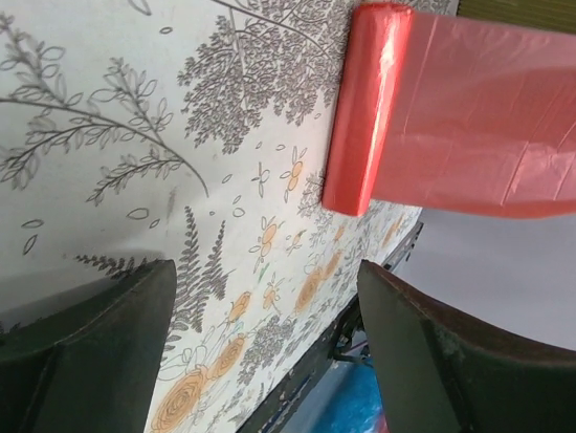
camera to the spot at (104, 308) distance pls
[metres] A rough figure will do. 0.09
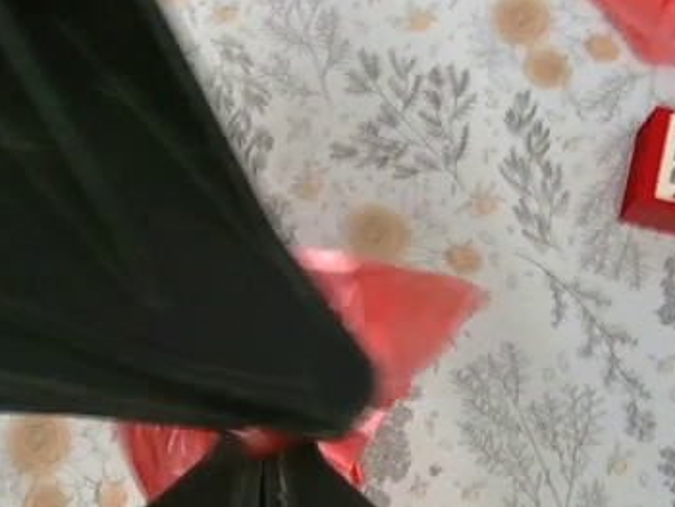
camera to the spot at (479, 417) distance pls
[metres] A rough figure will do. 0.44
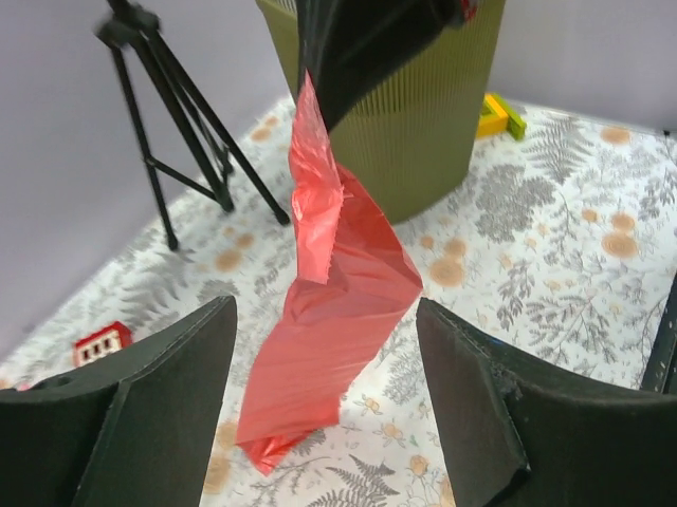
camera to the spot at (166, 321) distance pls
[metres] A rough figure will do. 0.58
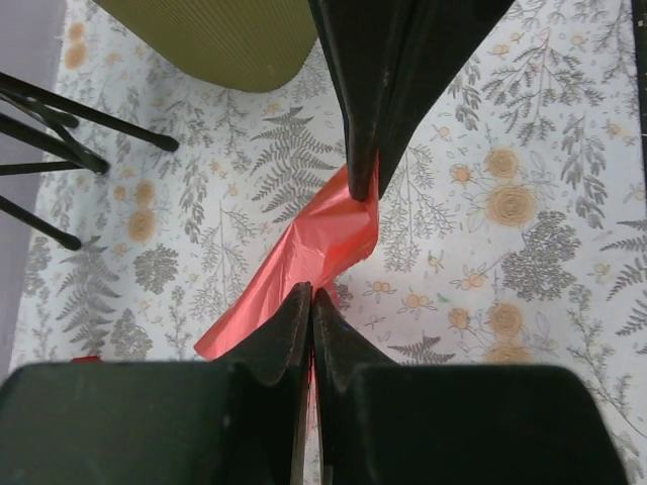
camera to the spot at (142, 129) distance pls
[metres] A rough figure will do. 0.45
